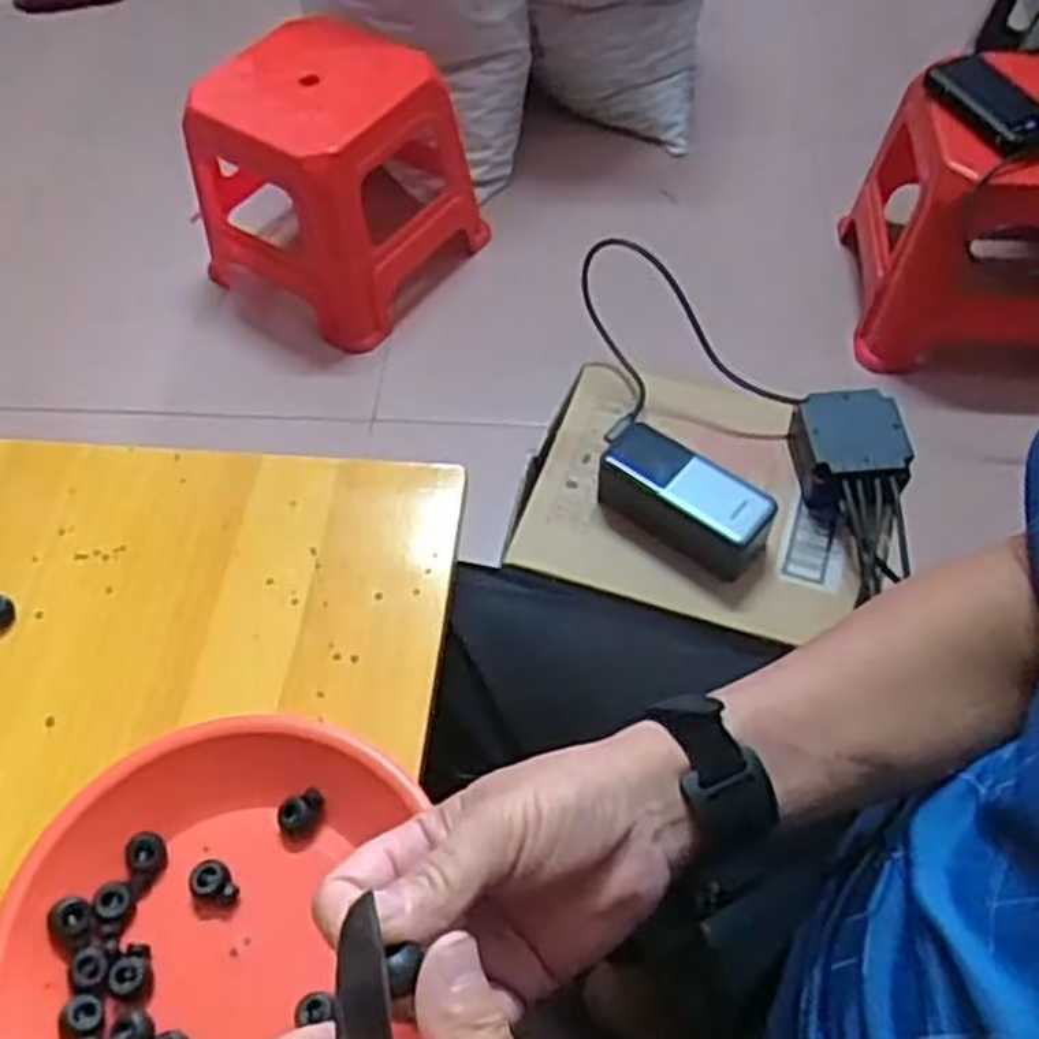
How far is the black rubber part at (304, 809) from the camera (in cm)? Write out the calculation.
Endpoints: (306, 789), (305, 836)
Actual span ≈ 2.2 cm
Span in pixels = √((306 - 305)² + (836 - 789)²) = 47 px
Focal length ≈ 990 px
Distance from the camera = focal length · actual span / span in pixels = 990 · 2.2 / 47 = 46.3 cm
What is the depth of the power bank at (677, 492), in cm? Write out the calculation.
Endpoints: (604, 450), (763, 550)
Actual span ≈ 14.3 cm
Span in pixels = √((763 - 604)² + (550 - 450)²) = 188 px
Distance from the camera = focal length · actual span / span in pixels = 990 · 14.3 / 188 = 75.3 cm
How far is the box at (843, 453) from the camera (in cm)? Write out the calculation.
Endpoints: (805, 397), (838, 511)
Actual span ≈ 9.4 cm
Span in pixels = √((838 - 805)² + (511 - 397)²) = 119 px
Distance from the camera = focal length · actual span / span in pixels = 990 · 9.4 / 119 = 78.2 cm
